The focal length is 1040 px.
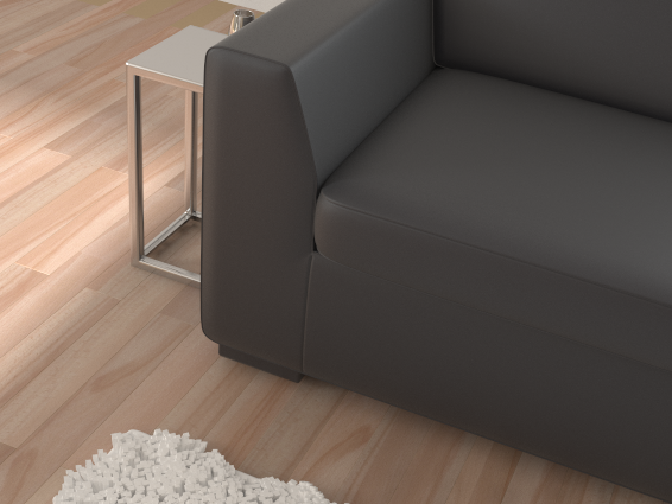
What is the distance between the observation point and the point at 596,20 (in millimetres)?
1967

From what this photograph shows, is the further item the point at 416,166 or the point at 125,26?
the point at 125,26

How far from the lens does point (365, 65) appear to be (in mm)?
1837

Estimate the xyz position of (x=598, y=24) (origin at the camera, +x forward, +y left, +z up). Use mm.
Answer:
(1966, -509, 441)

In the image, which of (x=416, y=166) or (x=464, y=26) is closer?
(x=416, y=166)

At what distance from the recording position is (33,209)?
2411 millimetres

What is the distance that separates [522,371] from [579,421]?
125mm

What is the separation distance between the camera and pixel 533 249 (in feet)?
5.17

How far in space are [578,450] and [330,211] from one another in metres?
0.57

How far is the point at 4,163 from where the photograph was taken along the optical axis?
8.41 feet

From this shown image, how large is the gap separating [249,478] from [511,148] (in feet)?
2.34

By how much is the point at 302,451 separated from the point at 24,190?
1.02 meters

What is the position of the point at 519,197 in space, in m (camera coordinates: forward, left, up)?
(1.68, -0.30, 0.09)

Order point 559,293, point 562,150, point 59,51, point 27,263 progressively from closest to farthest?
point 559,293, point 562,150, point 27,263, point 59,51

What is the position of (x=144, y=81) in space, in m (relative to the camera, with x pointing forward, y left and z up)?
(2.98, 0.54, 0.48)

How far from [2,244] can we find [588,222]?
1282 mm

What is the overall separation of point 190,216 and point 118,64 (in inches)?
34.0

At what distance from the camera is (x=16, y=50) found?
3.08 m

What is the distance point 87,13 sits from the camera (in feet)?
11.0

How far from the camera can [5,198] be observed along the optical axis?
244 centimetres

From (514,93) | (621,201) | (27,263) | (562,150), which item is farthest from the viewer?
(27,263)

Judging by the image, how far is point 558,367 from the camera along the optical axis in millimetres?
1669

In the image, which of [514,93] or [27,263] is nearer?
[514,93]
